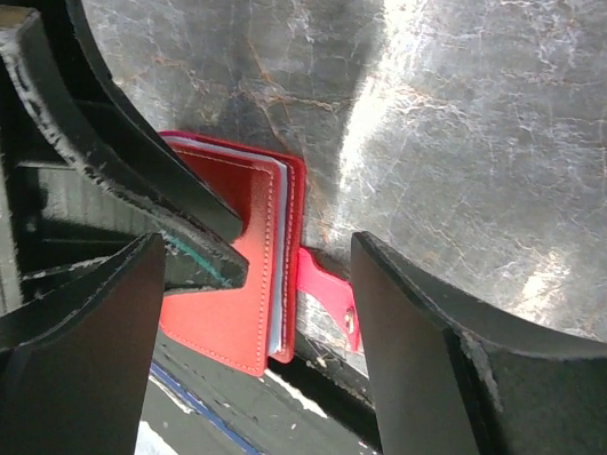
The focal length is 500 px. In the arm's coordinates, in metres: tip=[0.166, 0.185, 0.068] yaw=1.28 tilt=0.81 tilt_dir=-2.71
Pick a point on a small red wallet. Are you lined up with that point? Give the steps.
Small red wallet: at (232, 325)
Going straight down, the gripper lands at: (346, 188)
Gap right in the picture ≈ -0.047 m
Gap up in the picture ≈ -0.071 m
Picture right, in the arm's axes = (cos(yaw), sin(yaw)) = (cos(1.28), sin(1.28)) = (0.287, 0.958)
Picture up, in the arm's axes = (-sin(yaw), cos(yaw)) = (-0.958, 0.287)
Move = gap right · picture right + gap up · picture up = -0.047 · (0.287, 0.958) + (-0.071) · (-0.958, 0.287) = (0.055, -0.065) m
New position = tip + move = (0.166, 0.185) + (0.055, -0.065) = (0.221, 0.120) m
Length of the move = √(0.055² + (-0.065)²) = 0.085 m
Lined up (within 0.02 m)? 0.085 ≥ 0.02, so no
